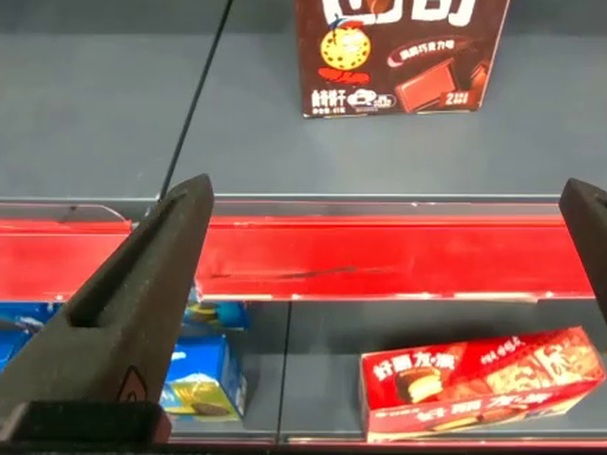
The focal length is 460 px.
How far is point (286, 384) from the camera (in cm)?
56.4
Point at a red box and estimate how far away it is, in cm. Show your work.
Location: (441, 387)
Edge pixels: (362, 399), (603, 368)
Size in pixels = √((603 − 362)² + (399 − 368)²) = 243 px
True size ≈ 24.6 cm
Depth = focal length × true size / size in pixels = 460 × 24.6 / 243 = 46.6 cm
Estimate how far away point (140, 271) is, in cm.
8.5
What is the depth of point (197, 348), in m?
0.439
